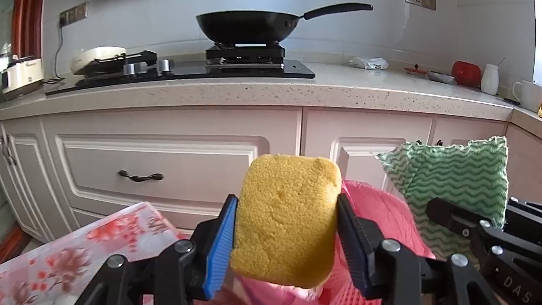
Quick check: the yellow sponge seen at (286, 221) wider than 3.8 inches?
nope
